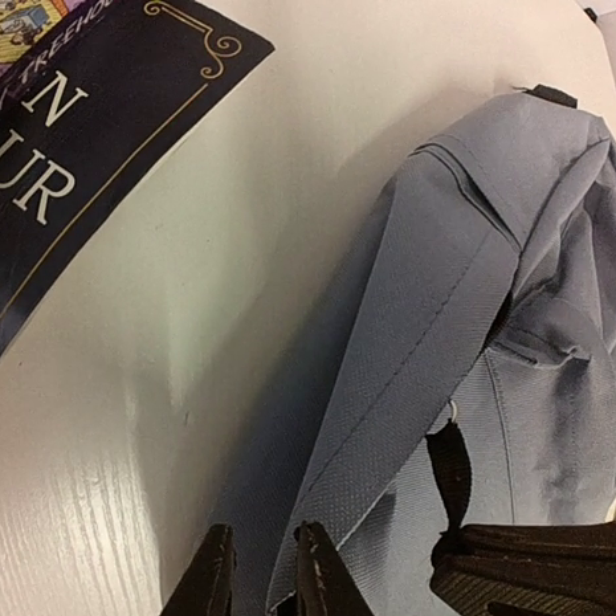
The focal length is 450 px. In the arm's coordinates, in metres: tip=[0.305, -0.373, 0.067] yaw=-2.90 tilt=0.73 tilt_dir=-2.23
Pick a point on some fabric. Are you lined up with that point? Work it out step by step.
Fabric: pixel (514, 215)
Where the gripper would land if lowered straight down: (169, 460)
Error right in the picture ≈ 0.120 m
Error up in the picture ≈ 0.088 m
Picture right, in the arm's axes = (cos(yaw), sin(yaw)) = (cos(-2.90), sin(-2.90)) = (-0.971, -0.239)
Picture up, in the arm's axes = (-sin(yaw), cos(yaw)) = (0.239, -0.971)
Move = error right * picture right + error up * picture up = 0.120 * (-0.971, -0.239) + 0.088 * (0.239, -0.971) = (-0.095, -0.114) m
Target = tip + move = (0.305, -0.373) + (-0.095, -0.114) = (0.210, -0.487) m
Distance to move = sqrt((-0.095)^2 + (-0.114)^2) = 0.148 m
Lined up (within 0.02 m)? 0.148 >= 0.02, so no
